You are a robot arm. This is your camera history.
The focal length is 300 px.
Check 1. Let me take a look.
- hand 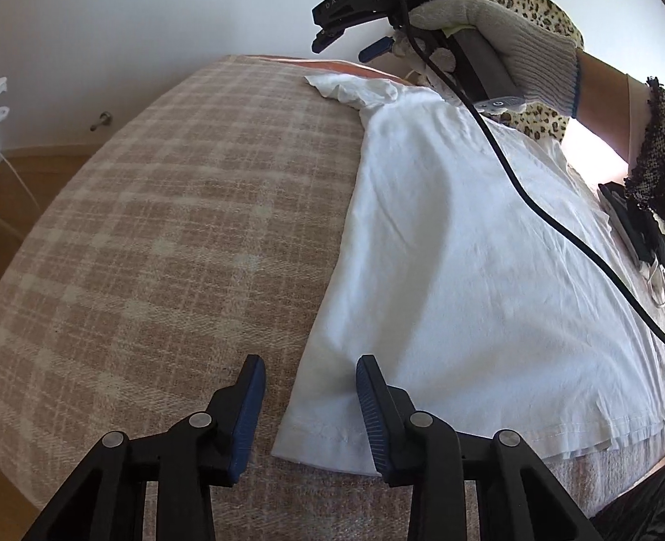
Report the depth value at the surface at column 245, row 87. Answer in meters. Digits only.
0.293
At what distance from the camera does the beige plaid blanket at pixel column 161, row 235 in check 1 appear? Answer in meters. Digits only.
0.147
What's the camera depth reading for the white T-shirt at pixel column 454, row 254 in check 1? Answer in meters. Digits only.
0.176
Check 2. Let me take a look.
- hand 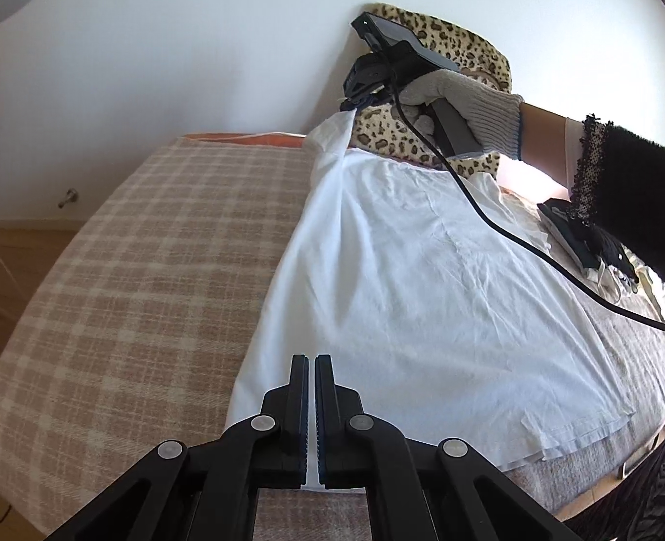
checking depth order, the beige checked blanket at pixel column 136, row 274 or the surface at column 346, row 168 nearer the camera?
beige checked blanket at pixel column 136, row 274
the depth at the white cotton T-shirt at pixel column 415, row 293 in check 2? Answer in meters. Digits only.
0.253
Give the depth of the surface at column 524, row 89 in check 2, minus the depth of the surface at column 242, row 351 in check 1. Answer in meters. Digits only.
0.451
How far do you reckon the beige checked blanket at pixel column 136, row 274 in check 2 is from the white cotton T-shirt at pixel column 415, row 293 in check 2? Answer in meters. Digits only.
0.236
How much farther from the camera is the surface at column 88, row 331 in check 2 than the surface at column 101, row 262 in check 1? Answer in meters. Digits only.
0.033
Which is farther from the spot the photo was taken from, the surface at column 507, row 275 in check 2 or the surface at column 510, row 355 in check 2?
surface at column 507, row 275 in check 2
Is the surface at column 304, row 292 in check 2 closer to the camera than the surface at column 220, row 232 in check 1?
Nope
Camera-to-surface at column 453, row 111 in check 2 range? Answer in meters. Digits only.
0.240
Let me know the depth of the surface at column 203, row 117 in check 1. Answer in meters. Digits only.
0.232
